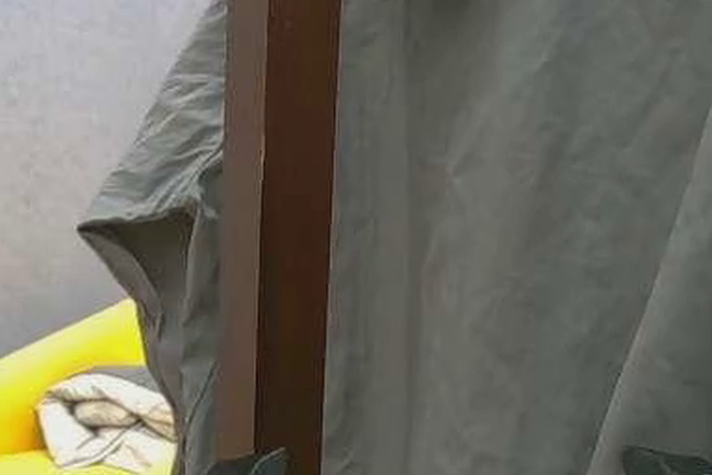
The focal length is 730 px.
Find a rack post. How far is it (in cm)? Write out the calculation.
Pixel: (280, 154)
Edge pixels: (226, 172), (332, 176)
Size in the image = sqrt((332 - 226)^2 + (176 - 172)^2) = 106 px
Physical size: about 4.5 cm
Depth = focal length * physical size / size in the image = 730 * 4.5 / 106 = 31.0 cm
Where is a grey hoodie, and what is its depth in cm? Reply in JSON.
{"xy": [601, 173], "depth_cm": 25.5}
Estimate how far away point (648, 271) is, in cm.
24.6
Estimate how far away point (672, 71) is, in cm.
23.7
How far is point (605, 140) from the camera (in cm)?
25.4
